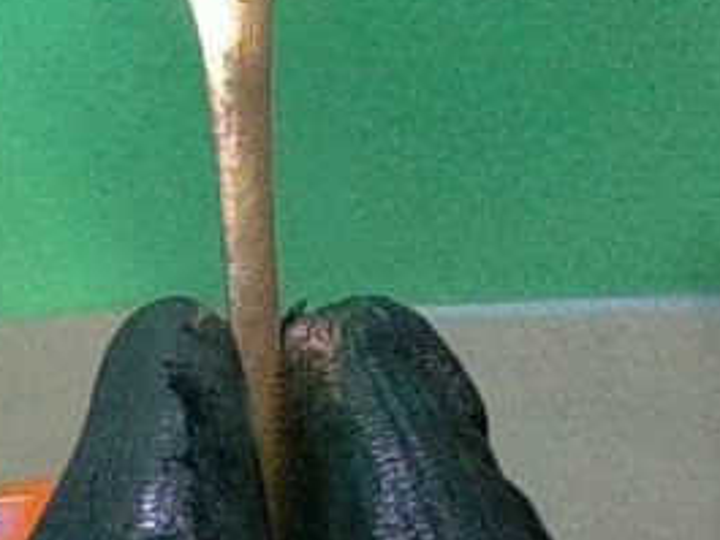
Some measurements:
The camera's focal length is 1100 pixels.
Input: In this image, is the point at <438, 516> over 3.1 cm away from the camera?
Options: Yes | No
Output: Yes
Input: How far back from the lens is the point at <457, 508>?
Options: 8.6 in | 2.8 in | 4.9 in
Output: 2.8 in
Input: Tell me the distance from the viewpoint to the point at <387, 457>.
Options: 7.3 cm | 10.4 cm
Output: 7.3 cm
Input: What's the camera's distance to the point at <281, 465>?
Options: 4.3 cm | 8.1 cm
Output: 8.1 cm
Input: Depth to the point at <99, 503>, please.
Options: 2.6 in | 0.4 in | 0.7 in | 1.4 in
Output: 2.6 in
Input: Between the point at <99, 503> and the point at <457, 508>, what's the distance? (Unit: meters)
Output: 0.022 m.
